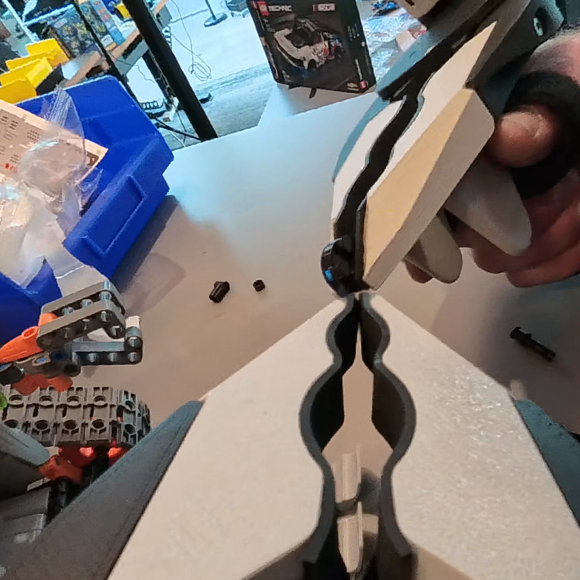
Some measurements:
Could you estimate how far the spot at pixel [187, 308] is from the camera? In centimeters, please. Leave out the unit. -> 38.9
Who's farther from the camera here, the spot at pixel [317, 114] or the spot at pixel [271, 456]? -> spot at pixel [317, 114]
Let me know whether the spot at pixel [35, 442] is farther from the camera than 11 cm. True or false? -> true
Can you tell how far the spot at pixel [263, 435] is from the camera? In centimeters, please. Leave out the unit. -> 8.7
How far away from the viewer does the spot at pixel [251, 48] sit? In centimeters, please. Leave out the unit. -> 432.3
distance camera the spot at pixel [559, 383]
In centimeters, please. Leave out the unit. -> 22.6
